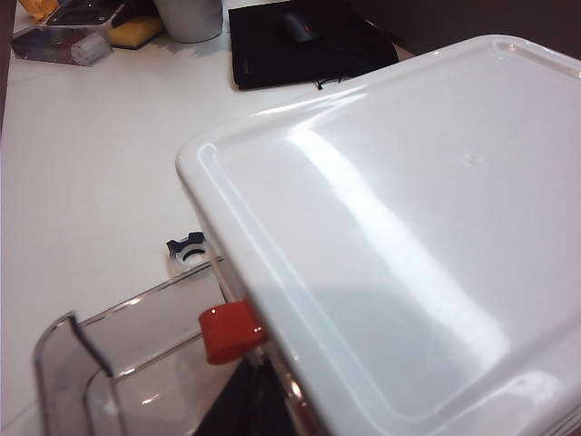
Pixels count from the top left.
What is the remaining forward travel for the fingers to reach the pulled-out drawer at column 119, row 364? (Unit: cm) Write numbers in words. Seventeen centimetres
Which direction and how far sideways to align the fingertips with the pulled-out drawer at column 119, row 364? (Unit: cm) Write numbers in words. Left: fourteen centimetres
